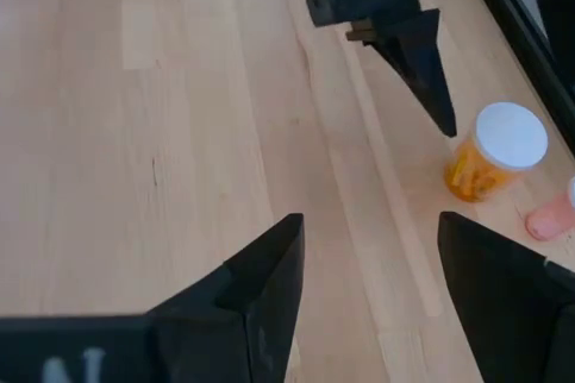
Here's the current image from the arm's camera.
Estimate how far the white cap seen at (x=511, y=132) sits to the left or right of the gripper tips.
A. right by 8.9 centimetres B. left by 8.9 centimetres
A. right by 8.9 centimetres

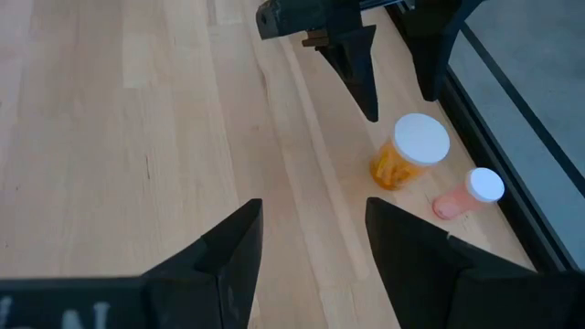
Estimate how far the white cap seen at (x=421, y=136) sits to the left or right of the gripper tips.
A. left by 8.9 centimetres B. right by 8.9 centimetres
B. right by 8.9 centimetres

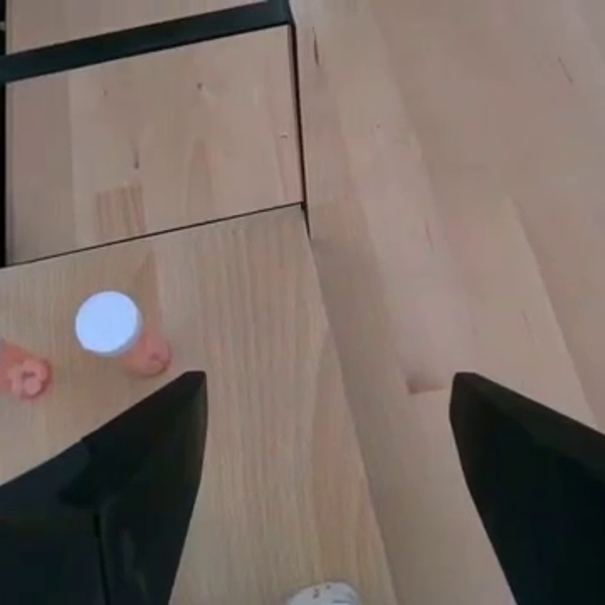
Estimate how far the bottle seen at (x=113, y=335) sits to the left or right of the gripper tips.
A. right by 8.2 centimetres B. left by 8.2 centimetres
B. left by 8.2 centimetres

